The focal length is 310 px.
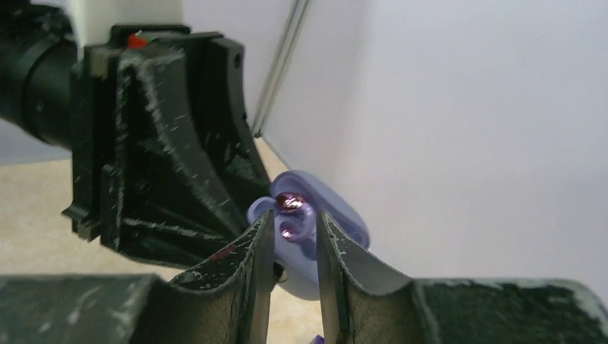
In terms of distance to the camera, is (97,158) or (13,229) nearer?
(97,158)

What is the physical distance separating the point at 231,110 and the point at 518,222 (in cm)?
53.0

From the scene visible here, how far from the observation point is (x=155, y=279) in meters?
0.035

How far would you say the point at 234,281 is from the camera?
0.230ft

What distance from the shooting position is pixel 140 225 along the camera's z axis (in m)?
0.142

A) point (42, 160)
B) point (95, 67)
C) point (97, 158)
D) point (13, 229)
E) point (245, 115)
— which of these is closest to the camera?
point (95, 67)

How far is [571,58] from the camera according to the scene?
0.431m

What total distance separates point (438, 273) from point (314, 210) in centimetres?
55.2

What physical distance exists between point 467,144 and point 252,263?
21.65 inches

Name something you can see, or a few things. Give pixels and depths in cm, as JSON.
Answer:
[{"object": "earbud", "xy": [290, 201], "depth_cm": 16.1}]

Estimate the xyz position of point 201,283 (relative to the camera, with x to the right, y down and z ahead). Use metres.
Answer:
(-0.023, 0.024, 0.069)

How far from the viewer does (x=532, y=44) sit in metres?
0.458

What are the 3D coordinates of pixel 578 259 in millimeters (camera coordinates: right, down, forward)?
(408, 127, 455)

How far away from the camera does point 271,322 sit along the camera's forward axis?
1.648 ft

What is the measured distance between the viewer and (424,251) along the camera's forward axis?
24.77 inches

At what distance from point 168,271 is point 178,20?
1.491ft

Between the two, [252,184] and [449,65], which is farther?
[449,65]

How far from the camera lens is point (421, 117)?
1.941ft
